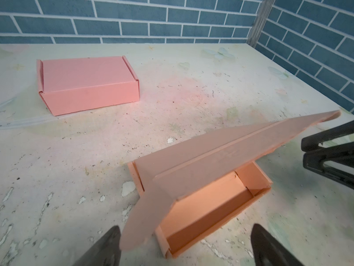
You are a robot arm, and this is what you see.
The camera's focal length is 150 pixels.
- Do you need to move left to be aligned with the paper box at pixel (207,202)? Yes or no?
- No.
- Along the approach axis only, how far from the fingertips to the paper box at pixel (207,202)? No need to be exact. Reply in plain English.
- The paper box at pixel (207,202) lies ahead of the gripper tips, along the gripper axis, by 0.09 metres.
